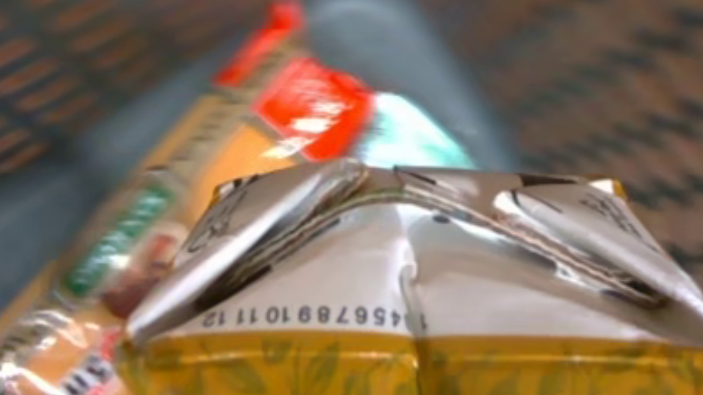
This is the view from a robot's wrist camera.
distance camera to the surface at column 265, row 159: 13.0 inches.
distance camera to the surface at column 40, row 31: 9.5 inches.
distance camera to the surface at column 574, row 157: 12.4 inches.
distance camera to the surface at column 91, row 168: 13.5 inches.
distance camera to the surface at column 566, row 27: 10.2 inches.
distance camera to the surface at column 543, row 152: 13.4 inches.
